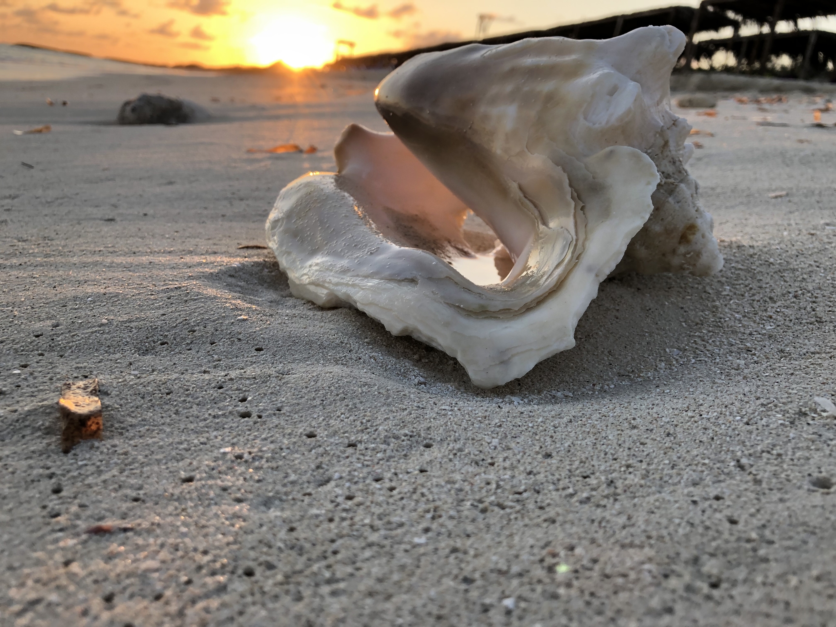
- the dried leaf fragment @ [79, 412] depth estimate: 29.2 centimetres
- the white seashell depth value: 40.7 centimetres
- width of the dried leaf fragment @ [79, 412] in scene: 1.5 centimetres
